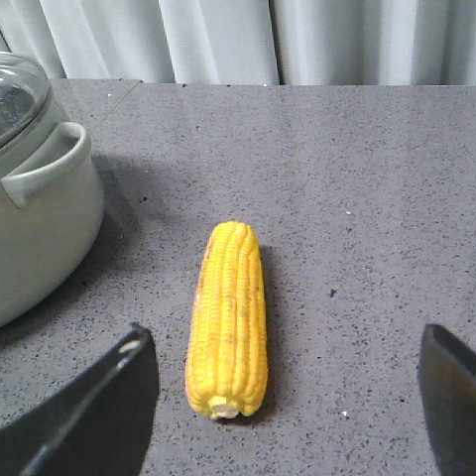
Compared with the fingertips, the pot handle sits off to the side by six inches to the left.
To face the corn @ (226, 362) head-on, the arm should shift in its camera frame down.
